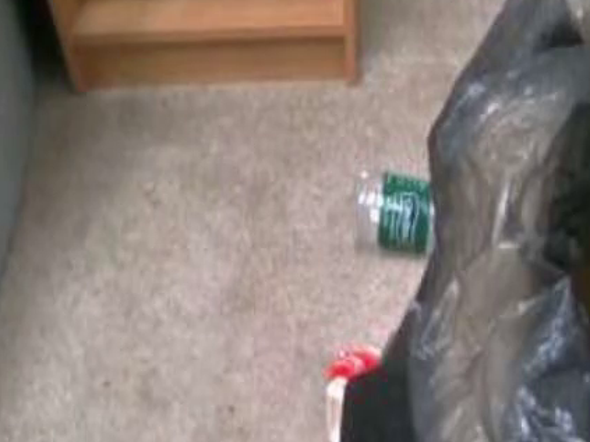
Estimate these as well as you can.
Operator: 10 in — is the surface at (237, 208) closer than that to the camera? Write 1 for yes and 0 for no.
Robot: 0
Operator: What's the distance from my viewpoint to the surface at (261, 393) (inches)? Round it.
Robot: I'd estimate 28 in.
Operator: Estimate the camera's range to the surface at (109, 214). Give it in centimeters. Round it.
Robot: Approximately 89 cm.
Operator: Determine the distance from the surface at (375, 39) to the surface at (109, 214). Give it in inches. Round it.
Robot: roughly 17 in
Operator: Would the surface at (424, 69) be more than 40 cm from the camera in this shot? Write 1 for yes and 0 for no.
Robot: 1
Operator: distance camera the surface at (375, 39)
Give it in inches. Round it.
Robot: That's 42 in.
